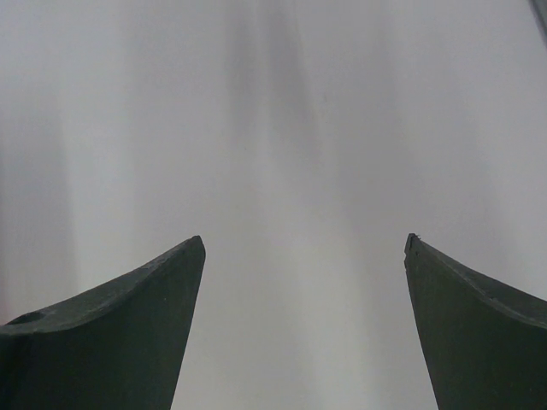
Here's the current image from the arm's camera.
range to the point at x=281, y=278:
0.283 m
the point at x=126, y=328 distance from lens:
0.088 m
far object the point at x=141, y=322 vs the point at x=443, y=59:
The point at x=443, y=59
camera proximity the point at x=468, y=201 vs the point at x=153, y=96:
The point at x=468, y=201
the point at x=141, y=322 / the point at x=443, y=59 distance:
0.333 m
point-to-point distance the point at x=153, y=96–the point at x=108, y=67:
0.055 m
the point at x=108, y=67 distance from lens:
0.350 m
